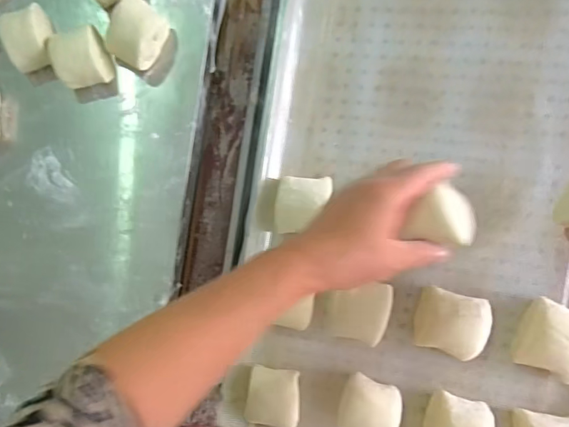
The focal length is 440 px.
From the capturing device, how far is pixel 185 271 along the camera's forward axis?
59.6 centimetres

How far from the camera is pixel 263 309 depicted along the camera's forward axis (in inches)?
12.82

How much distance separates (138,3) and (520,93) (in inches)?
16.36

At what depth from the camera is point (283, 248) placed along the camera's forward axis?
339mm

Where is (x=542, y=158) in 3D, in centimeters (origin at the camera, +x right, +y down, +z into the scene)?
(26.0, -5.4, 51.5)

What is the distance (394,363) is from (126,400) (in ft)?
1.089

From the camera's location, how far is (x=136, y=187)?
0.491 metres

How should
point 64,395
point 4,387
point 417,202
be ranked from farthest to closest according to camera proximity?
point 4,387
point 417,202
point 64,395

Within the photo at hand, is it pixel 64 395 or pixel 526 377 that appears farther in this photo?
pixel 526 377

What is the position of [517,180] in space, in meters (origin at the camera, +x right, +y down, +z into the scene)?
(0.239, -0.032, 0.519)

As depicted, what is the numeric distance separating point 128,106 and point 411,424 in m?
0.481

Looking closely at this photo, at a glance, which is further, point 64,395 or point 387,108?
point 387,108

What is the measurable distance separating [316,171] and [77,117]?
11.37 inches

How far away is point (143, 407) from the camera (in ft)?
0.902

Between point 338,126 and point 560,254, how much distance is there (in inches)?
10.33

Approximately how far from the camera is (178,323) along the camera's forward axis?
12.03 inches

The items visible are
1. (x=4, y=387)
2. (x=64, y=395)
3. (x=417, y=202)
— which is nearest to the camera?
(x=64, y=395)

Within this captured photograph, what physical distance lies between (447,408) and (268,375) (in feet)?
0.603

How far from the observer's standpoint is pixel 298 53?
1.753 ft

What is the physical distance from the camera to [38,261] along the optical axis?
19.17 inches

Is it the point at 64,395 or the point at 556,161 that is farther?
the point at 556,161

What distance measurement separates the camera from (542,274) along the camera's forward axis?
1.653ft

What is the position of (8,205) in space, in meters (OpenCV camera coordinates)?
(-0.335, -0.011, 0.484)
